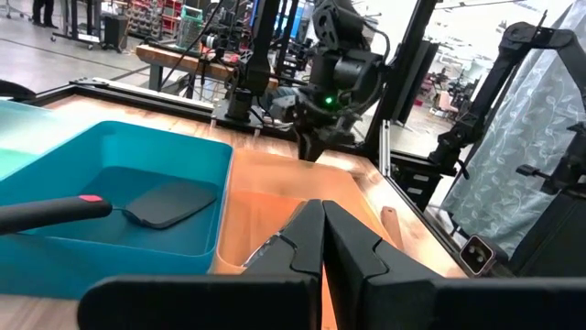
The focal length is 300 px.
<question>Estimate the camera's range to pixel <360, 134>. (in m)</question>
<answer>0.894 metres</answer>
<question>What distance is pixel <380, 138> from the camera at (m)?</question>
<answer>0.822 metres</answer>
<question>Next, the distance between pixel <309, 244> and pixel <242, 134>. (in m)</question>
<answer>0.698 metres</answer>
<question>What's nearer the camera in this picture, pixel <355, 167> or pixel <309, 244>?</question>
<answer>pixel <309, 244></answer>
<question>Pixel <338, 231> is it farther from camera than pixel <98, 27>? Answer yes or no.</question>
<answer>no</answer>
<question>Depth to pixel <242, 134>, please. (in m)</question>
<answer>0.749 metres</answer>
